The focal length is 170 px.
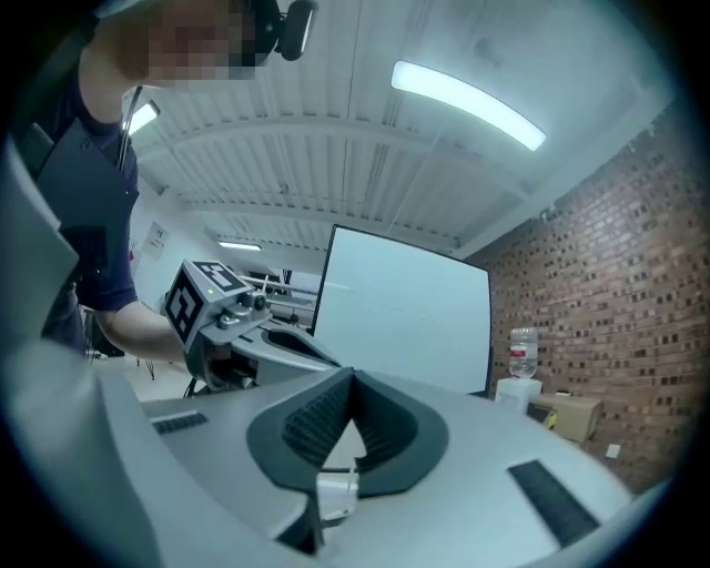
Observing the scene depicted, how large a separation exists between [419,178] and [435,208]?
1.955 feet

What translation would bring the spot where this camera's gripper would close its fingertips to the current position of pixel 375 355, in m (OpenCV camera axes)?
(0.122, 0.322, 0.686)

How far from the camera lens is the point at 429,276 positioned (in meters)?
0.971

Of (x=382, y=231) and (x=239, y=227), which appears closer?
(x=382, y=231)

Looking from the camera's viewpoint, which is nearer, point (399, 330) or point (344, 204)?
point (399, 330)

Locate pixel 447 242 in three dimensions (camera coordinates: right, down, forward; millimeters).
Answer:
(1730, -698, 2770)

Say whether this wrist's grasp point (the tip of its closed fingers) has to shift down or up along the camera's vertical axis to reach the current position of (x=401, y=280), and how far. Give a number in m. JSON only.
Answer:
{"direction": "up", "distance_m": 0.056}

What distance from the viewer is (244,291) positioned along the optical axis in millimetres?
169

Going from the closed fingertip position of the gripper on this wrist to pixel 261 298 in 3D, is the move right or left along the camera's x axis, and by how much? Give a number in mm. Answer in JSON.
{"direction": "left", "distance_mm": 102}

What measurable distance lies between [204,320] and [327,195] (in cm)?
252.5

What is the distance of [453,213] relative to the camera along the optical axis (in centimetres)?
215.8

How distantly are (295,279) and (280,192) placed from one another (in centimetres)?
258.8

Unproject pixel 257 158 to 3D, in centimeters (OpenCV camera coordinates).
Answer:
(-118.9, -154.4, 166.0)

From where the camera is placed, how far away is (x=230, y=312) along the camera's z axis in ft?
0.478

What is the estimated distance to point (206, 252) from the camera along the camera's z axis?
10.752 feet

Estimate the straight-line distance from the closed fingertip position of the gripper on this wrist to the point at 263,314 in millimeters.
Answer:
132

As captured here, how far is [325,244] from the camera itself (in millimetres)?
3794

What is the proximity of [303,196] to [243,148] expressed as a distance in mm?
1083

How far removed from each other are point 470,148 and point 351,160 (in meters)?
1.281

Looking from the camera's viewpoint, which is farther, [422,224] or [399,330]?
[422,224]

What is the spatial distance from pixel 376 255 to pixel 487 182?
1.871 meters

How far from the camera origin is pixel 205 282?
0.131 metres

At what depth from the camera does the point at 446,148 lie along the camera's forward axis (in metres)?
1.225

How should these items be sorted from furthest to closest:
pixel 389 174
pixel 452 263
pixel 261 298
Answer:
pixel 389 174 > pixel 452 263 > pixel 261 298

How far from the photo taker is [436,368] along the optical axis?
83.4 centimetres

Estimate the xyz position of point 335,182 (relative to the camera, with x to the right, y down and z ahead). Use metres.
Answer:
(-0.223, -1.296, 2.016)

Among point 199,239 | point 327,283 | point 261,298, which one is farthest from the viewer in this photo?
point 199,239
